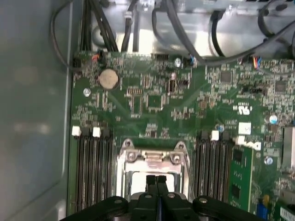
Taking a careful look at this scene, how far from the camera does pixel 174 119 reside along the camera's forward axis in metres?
0.19

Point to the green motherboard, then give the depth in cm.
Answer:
[152,105], 19.3 cm

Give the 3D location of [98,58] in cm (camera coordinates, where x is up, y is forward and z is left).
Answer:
(5.2, 17.8, 4.7)

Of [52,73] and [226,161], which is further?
[226,161]

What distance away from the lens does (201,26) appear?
204 mm

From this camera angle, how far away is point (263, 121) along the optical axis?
0.626ft

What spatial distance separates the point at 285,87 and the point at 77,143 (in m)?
0.23

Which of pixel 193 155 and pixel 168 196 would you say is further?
pixel 193 155

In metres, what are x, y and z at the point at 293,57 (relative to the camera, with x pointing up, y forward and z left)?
(0.057, 0.185, -0.151)

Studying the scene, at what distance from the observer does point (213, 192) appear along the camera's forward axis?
0.19 m

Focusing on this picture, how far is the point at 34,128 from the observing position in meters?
0.14

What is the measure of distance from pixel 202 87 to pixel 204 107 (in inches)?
0.83

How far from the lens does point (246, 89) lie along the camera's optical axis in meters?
0.19

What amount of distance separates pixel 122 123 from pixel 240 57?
0.14m

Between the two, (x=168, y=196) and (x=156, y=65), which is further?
(x=156, y=65)

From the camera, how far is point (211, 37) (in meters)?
0.20

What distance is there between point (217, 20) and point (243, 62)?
0.05 m

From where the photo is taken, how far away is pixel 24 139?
0.13m
